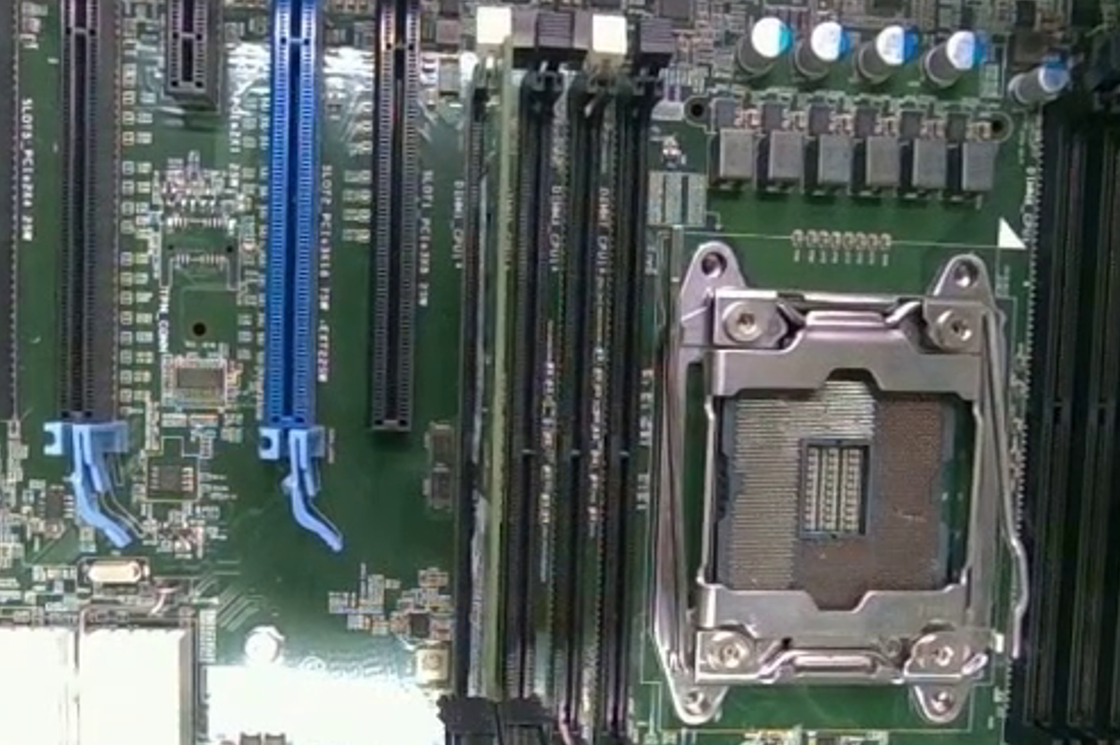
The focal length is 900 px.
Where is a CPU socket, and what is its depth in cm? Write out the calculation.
Location: (837, 487)
Opposite edges: (838, 681), (841, 293)
Size in the image = √((841 - 838)² + (681 - 293)²) = 388 px
True size ≈ 8.3 cm
Distance = focal length × true size / size in the image = 900 × 8.3 / 388 = 19.3 cm
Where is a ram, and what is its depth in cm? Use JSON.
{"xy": [503, 405], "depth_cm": 18.7}
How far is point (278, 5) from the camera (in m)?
0.173
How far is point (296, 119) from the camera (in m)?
0.176
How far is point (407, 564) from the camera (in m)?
0.188
